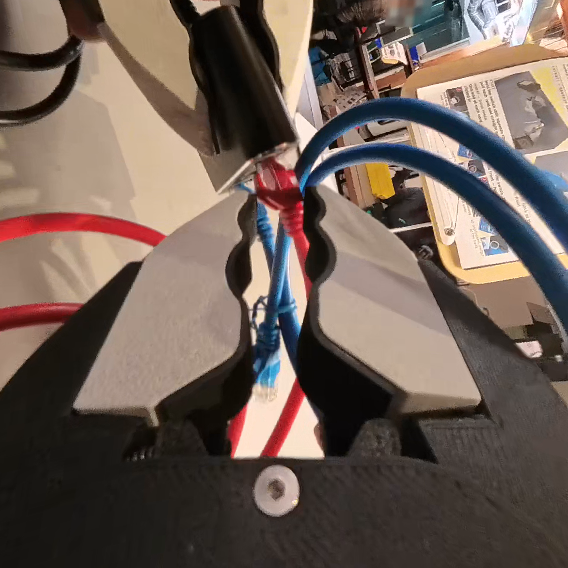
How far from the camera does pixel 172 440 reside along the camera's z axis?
0.063m

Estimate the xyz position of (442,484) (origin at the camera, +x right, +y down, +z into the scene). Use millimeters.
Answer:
(20, 25, 55)

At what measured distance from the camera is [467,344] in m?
0.077

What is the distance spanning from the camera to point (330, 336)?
0.254 feet

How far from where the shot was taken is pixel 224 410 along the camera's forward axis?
78mm

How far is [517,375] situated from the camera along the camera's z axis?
7.2 cm

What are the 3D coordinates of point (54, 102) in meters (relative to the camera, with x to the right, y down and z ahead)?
(-0.101, -0.081, 0.160)

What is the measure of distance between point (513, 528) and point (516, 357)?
31 millimetres

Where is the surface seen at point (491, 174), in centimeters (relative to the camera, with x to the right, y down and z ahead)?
(30.0, -16.2, 54.3)

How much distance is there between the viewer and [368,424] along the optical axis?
2.54 inches

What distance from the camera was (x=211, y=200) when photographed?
0.955 ft

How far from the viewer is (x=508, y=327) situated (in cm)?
355.6

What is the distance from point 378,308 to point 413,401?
0.020 meters

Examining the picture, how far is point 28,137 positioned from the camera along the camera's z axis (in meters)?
0.164
